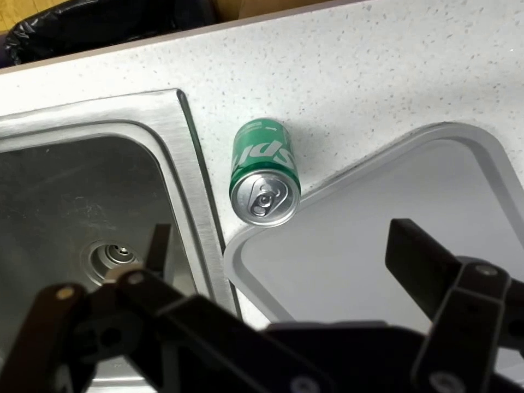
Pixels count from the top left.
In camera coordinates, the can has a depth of 30.8 cm.
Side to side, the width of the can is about 5.1 cm.
